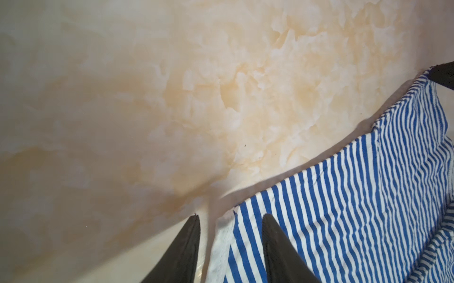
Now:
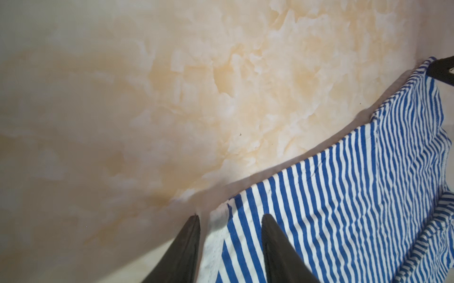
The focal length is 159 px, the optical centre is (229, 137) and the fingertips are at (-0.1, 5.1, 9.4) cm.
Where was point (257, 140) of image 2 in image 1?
[260, 151]
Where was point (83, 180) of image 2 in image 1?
[104, 187]
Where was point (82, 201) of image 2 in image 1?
[103, 206]
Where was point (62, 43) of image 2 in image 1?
[89, 70]
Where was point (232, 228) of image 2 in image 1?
[238, 234]
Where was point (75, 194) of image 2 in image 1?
[98, 200]
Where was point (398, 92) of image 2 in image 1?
[398, 102]
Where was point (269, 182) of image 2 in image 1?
[273, 190]
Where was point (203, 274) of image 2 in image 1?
[210, 278]
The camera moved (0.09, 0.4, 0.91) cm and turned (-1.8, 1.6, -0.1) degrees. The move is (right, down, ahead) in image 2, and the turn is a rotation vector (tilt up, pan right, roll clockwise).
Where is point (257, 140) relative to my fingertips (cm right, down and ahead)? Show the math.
Match in image 1: (260, 151)
Lens distortion: small
With the camera's turn undone = (260, 151) rotated by (1.8, -1.6, 0.1) degrees = (255, 146)
Shift in y = 146 - 140 = 6 px, too small to triangulate
Depth by eye: about 11.9 cm
Right of the camera = (x - centre x) * depth / focal length = (257 - 229) * 11.9 / 159 = 2.1 cm
Down from the camera = (y - centre y) * depth / focal length = (140 - 137) * 11.9 / 159 = 0.2 cm
From the fingertips = (right, down, depth) - fingertips = (2.1, 0.2, 11.9) - (-0.1, 5.1, 9.4) = (2.2, -4.9, 2.5) cm
Would closing now pinch that exact spot? no
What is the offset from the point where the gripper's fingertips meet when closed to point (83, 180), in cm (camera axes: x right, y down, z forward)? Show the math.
Match in image 1: (104, 187)
Lens distortion: small
With the camera's turn undone = (104, 187) rotated by (1.8, -1.6, 0.1) degrees = (98, 182)
Shift in x = 98 - 83 = 15 px
Pixels from centre = 98 - 229 = -131 px
Depth = (focal length * move right - pixels from centre * move ahead) / shift = (159 * 0.09 - (-131) * 0.91) / 15 = (14.31 - (-119.21)) / 15 = 133.52 / 15 = 8.9 cm
Right of the camera = (x - centre x) * depth / focal length = (83 - 229) * 8.9 / 159 = -8.2 cm
Down from the camera = (y - centre y) * depth / focal length = (180 - 137) * 8.9 / 159 = 2.4 cm
From the fingertips = (right, down, depth) - fingertips = (-8.2, 2.4, 8.9) - (-0.1, 5.1, 9.4) = (-8.1, -2.7, -0.5) cm
Would closing now pinch that exact spot? no
